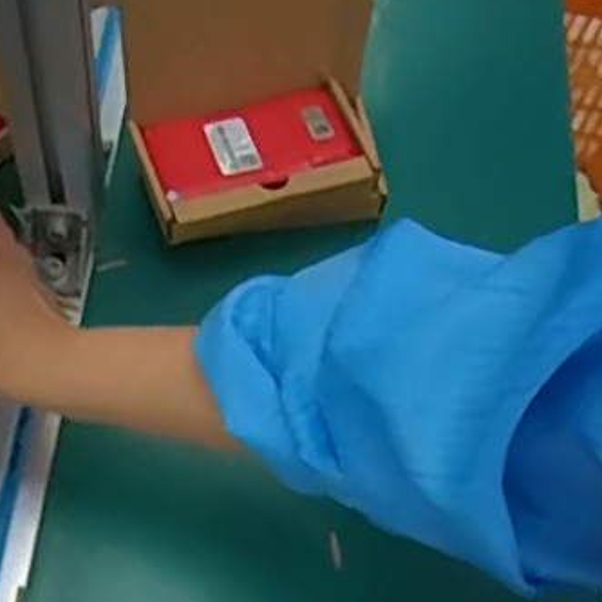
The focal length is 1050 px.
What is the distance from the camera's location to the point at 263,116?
25.69 inches

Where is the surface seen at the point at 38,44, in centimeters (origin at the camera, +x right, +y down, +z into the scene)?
(-12.6, -12.3, 49.9)

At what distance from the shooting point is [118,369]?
46.2 centimetres

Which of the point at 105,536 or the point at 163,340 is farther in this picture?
the point at 105,536

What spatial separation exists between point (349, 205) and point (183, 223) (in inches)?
4.64

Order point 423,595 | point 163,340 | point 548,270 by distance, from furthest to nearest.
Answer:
1. point 423,595
2. point 163,340
3. point 548,270

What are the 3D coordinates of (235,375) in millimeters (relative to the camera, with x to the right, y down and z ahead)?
(-25, 29, 409)

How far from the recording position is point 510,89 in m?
0.877

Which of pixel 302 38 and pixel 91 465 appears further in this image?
pixel 302 38

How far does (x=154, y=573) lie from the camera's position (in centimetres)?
53.7

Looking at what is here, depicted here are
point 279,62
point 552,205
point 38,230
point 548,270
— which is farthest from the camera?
point 552,205

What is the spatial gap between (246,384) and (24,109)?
22.9 cm

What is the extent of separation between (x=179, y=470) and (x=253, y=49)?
11.08 inches

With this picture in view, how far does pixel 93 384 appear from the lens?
1.519 feet

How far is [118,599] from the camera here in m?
0.528

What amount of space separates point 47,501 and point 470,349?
0.286m

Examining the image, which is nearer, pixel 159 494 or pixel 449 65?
pixel 159 494

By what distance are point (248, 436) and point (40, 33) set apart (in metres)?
0.224

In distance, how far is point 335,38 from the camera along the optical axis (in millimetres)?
649

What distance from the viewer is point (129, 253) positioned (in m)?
0.656

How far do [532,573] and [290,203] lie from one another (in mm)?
298

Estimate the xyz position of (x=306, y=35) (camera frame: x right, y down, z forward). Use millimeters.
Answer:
(3, -165, 654)

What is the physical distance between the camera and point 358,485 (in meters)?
0.394
